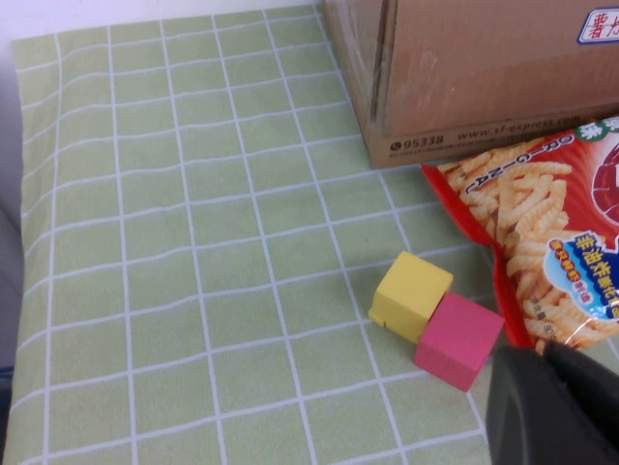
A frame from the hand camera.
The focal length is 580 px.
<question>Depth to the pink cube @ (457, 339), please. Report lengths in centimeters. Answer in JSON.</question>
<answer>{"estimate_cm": 32.3}</answer>
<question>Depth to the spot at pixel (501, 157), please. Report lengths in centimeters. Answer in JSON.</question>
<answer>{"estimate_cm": 38.0}</answer>
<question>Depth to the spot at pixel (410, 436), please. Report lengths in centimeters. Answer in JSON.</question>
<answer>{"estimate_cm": 32.8}</answer>
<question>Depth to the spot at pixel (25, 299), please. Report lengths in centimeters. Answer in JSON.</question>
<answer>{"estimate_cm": 39.6}</answer>
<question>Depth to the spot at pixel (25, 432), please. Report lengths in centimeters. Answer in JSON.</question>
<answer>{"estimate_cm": 33.6}</answer>
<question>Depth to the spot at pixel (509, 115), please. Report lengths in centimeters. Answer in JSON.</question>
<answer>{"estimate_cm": 41.3}</answer>
